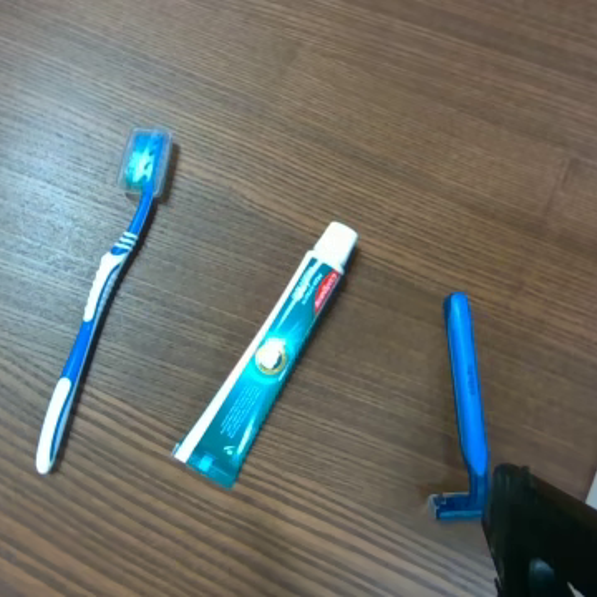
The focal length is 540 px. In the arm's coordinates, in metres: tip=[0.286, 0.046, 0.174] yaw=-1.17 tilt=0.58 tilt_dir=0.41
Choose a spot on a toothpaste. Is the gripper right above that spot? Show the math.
Toothpaste: pixel (213, 448)
Going straight down, the gripper lands at: (228, 412)
Offset right in the picture: about -0.008 m
Offset up in the picture: about -0.018 m
Picture right, in the arm's axes = (cos(yaw), sin(yaw)) = (cos(-1.17), sin(-1.17)) = (0.390, -0.921)
Picture up, in the arm's axes = (-sin(yaw), cos(yaw)) = (0.921, 0.390)
Move = offset right * picture right + offset up * picture up = -0.008 * (0.390, -0.921) + (-0.018) * (0.921, 0.390) = (-0.020, 0.000) m
Target = tip + move = (0.286, 0.046) + (-0.020, 0.000) = (0.266, 0.046) m
Distance to move = sqrt((-0.020)^2 + 0.000^2) = 0.02000 m
Lined up (within 0.02 m)? 0.02000 >= 0.02, so no
